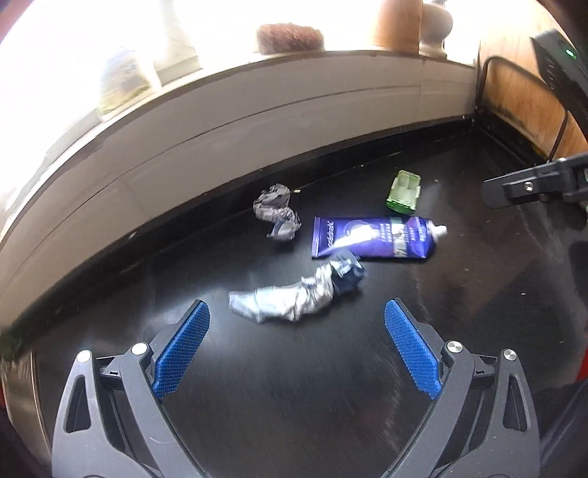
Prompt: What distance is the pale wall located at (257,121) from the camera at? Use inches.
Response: 8.7 in

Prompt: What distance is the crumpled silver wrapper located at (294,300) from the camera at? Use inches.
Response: 7.5 in

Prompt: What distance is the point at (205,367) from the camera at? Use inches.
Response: 6.8 in

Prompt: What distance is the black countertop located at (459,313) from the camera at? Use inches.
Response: 6.7 in

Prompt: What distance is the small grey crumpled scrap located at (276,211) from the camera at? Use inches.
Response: 9.3 in

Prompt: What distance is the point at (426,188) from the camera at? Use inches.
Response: 10.8 in

